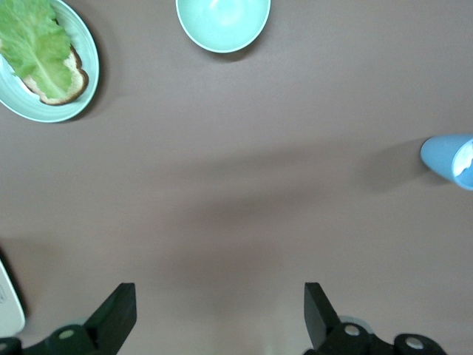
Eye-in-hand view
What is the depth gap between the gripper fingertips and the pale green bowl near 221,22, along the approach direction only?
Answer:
31.2 centimetres
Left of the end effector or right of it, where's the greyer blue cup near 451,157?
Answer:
right
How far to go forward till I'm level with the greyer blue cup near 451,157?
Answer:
25.3 centimetres
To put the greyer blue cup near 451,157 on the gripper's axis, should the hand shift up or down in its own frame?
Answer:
up
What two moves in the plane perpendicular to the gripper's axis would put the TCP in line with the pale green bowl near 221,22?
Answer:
1.8 centimetres left; 28.6 centimetres up
